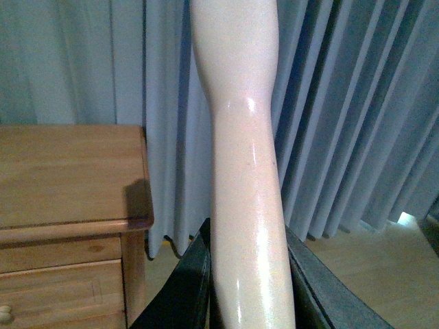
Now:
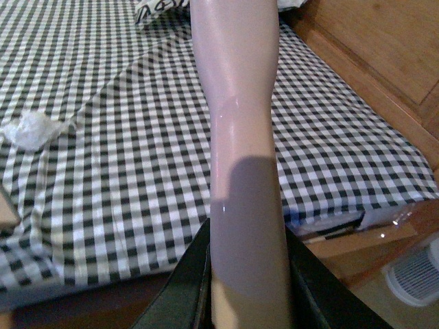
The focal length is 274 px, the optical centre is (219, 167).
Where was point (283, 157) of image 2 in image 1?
hidden
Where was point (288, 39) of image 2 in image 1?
hidden
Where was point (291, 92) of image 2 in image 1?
hidden
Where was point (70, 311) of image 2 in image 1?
out of view
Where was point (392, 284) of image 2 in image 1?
out of view
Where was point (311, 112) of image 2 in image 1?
hidden
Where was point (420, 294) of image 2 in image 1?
out of view
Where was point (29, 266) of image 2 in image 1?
out of view
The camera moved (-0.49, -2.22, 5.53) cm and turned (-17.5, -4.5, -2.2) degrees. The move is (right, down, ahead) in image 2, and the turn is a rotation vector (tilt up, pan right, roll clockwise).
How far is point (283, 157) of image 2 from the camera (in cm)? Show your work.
Match in image 1: hidden, so can't triangulate
Depth ≈ 38.1 cm
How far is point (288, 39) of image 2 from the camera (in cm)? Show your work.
Match in image 1: hidden, so can't triangulate
Depth ≈ 64.8 cm
